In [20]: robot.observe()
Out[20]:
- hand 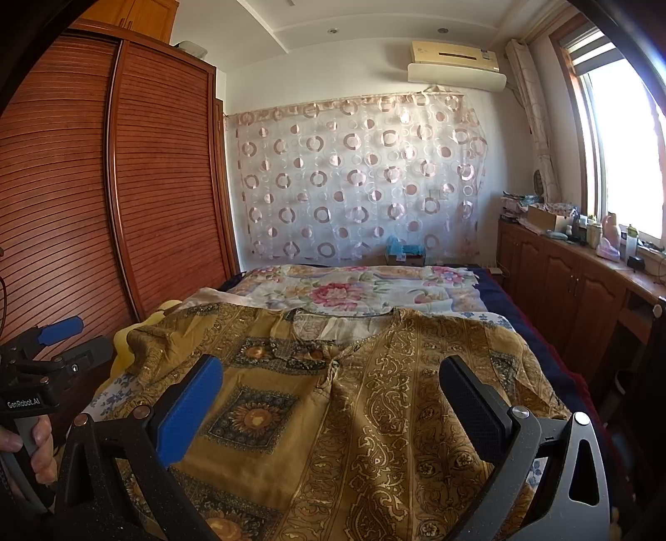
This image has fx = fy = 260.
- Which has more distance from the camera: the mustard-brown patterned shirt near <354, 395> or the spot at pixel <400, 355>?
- The spot at pixel <400, 355>
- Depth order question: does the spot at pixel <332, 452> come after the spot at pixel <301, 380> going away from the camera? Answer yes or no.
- No
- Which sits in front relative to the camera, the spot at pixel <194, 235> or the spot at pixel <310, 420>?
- The spot at pixel <310, 420>
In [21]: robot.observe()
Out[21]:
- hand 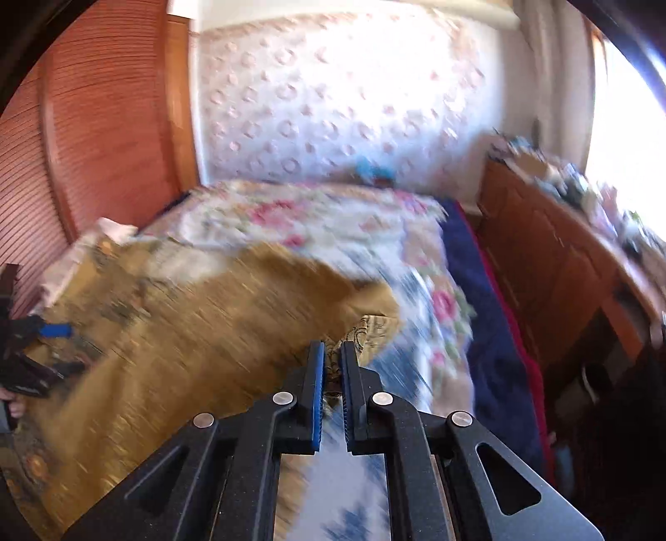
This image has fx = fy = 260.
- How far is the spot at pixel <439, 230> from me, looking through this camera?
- Around 36.6 inches
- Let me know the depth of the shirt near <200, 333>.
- Around 7.7 inches
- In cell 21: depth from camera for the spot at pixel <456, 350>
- Around 19.5 inches
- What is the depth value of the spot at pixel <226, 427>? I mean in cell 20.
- Around 8.7 inches
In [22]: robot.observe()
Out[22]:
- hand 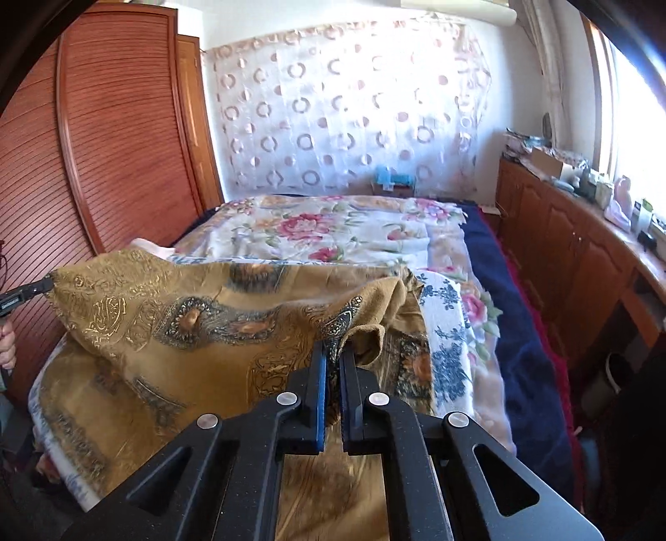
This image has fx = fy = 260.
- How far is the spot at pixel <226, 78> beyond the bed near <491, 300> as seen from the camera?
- Around 31.5 inches
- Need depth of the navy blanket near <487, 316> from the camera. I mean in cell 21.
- Around 22.3 inches
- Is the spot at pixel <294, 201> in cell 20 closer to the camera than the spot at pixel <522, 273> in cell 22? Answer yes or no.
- No
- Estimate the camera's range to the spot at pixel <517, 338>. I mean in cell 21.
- Around 19.5 inches
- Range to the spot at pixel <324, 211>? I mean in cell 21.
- Around 40.8 inches
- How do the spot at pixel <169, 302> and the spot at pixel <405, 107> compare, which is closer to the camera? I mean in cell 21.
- The spot at pixel <169, 302>
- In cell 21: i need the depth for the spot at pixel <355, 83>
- Around 55.2 inches
